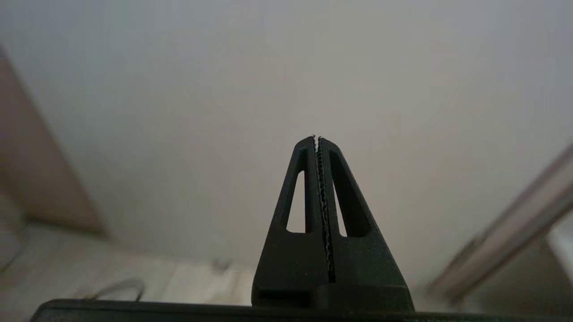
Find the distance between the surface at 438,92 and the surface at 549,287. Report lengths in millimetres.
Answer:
666
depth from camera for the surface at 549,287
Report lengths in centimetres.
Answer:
70.3
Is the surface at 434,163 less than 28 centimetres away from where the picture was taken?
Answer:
no
